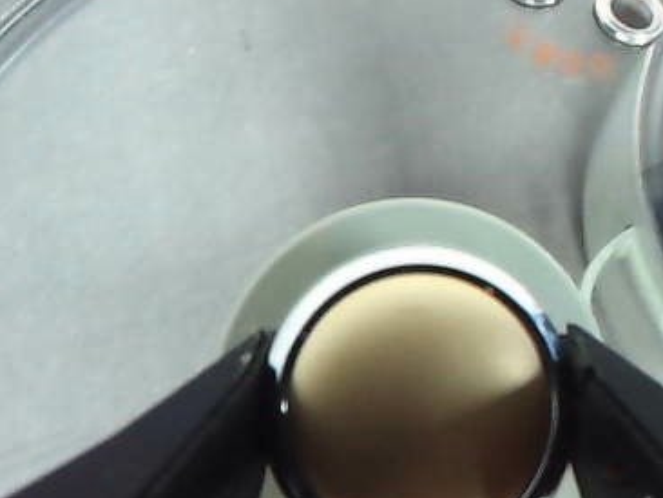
The real-world distance between pixel [232, 453] and pixel [221, 42] is approximately 43.6 cm.
Between pixel [232, 453] and pixel [8, 187], the one that lies farther from the camera is pixel [8, 187].
The camera is separated from pixel [662, 183] by 31.0 cm.
In this image, the depth of pixel [221, 42] is roughly 50.9 cm.
The depth of pixel [236, 116] is 49.6 cm.
In camera coordinates, pixel [80, 424] has a depth of 46.7 cm.
Relative to the camera, pixel [363, 198] sits at a depth of 47.1 cm.
